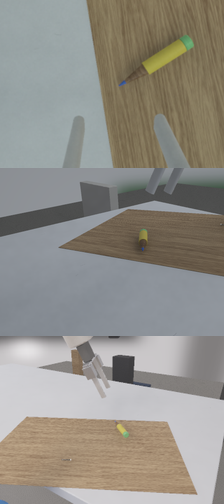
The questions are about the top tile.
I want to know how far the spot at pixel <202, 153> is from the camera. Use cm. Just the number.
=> 26.5
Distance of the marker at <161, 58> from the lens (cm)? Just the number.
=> 25.4
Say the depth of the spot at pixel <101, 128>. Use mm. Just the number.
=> 286
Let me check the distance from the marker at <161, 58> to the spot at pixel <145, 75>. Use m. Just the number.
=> 0.032
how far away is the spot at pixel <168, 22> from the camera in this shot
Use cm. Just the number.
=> 26.8
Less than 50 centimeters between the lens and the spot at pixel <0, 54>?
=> Yes.
